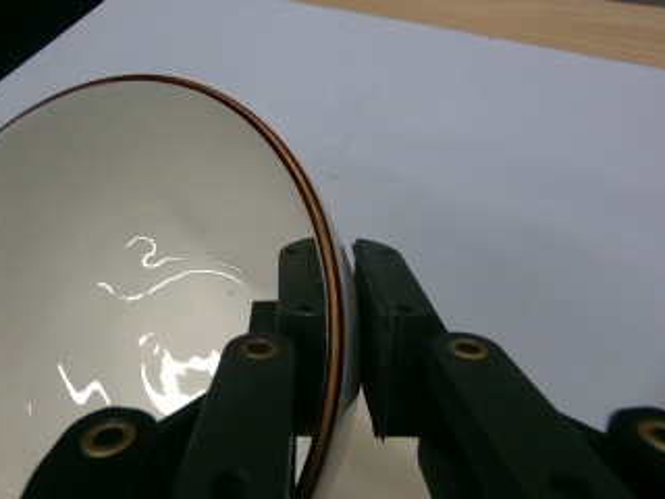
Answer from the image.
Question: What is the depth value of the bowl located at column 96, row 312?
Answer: 13.2 cm.

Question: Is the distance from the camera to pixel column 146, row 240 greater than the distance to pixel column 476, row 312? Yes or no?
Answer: No.

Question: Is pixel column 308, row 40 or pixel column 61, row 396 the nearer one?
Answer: Pixel column 61, row 396.

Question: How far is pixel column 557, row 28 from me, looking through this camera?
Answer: 34.9 cm.

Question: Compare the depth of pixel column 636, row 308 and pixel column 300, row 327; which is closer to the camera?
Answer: Pixel column 300, row 327.

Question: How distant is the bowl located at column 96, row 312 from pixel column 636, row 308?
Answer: 21.7 cm.

